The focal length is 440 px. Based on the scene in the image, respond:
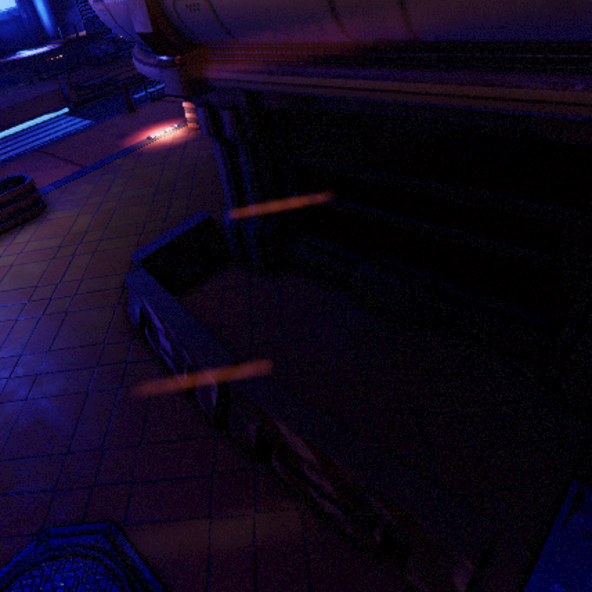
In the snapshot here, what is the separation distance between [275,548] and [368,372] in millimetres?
2217

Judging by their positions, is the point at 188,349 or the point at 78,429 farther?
the point at 78,429

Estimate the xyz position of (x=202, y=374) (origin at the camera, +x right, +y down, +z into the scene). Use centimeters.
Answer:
(-107, 87, 491)

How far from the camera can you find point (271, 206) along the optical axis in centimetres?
656

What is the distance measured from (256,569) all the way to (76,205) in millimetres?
9105

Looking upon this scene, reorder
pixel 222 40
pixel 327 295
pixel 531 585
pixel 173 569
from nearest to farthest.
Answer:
pixel 531 585 → pixel 173 569 → pixel 222 40 → pixel 327 295

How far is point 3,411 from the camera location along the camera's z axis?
5542 millimetres

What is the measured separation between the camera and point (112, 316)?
6800mm

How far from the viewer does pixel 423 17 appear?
3.05 meters

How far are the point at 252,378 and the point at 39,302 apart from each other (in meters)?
4.99

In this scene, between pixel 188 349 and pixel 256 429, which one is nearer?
pixel 256 429

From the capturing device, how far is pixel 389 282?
5888mm

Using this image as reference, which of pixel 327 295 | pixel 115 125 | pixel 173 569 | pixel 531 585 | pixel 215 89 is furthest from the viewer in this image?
pixel 115 125

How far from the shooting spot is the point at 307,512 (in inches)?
170

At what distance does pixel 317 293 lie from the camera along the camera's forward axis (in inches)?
263

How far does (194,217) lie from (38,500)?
14.6 ft

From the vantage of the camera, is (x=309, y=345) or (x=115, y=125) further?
(x=115, y=125)

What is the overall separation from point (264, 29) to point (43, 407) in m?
5.19

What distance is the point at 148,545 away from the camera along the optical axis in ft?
13.7

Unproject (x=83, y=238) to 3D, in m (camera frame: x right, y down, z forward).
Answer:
(-4.48, -1.22, 8.81)

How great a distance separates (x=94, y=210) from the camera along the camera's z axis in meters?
9.73

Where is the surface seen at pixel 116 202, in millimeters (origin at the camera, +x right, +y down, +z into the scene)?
(-4240, -2208, 9916)

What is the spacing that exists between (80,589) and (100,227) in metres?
7.06
